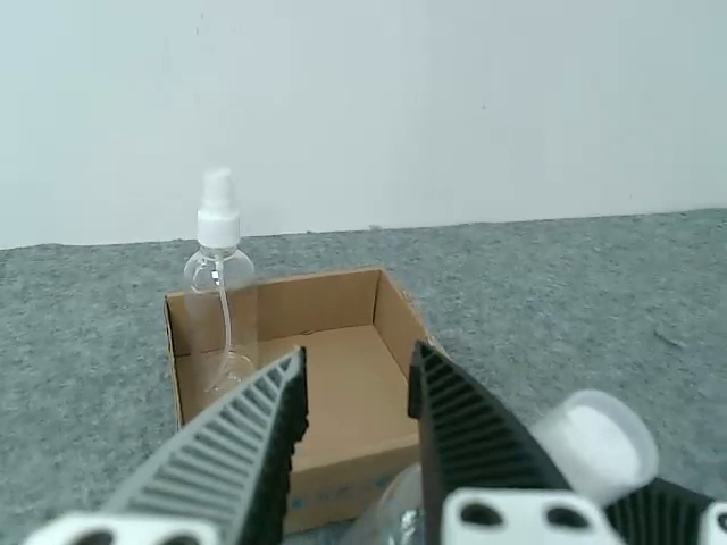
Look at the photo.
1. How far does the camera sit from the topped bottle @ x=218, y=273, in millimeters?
I'd estimate 287 millimeters.
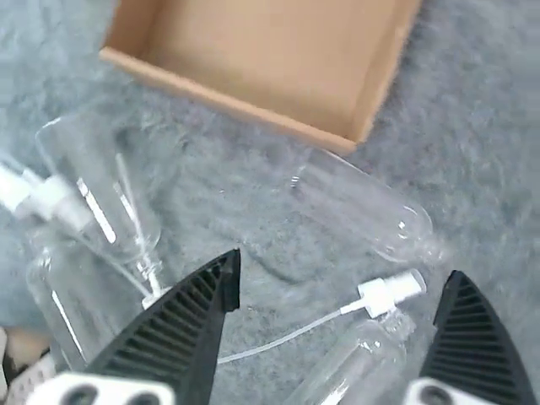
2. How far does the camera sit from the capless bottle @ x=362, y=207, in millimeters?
I'd estimate 266 millimeters.
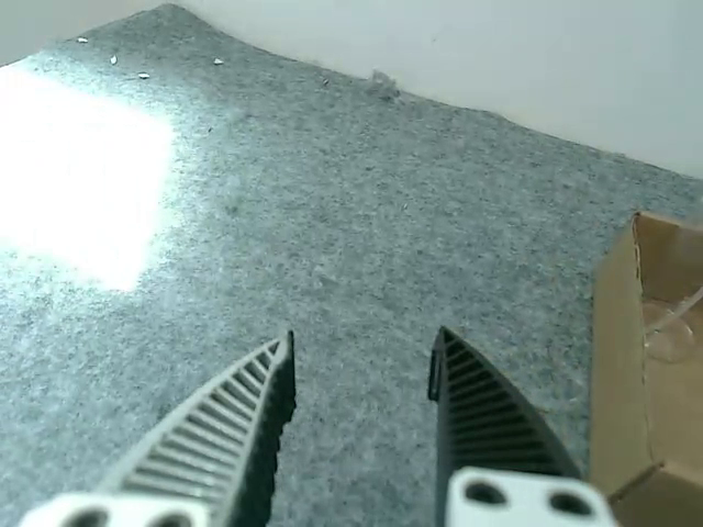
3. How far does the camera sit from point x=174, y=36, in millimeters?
I'd estimate 466 millimeters.
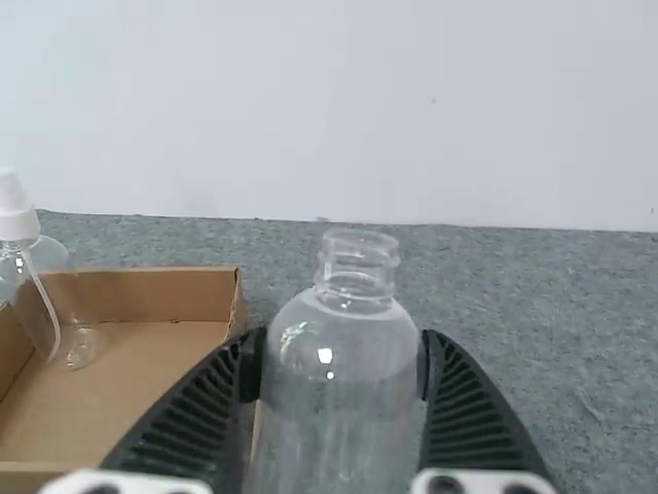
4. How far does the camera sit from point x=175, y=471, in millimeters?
I'd estimate 79 millimeters.
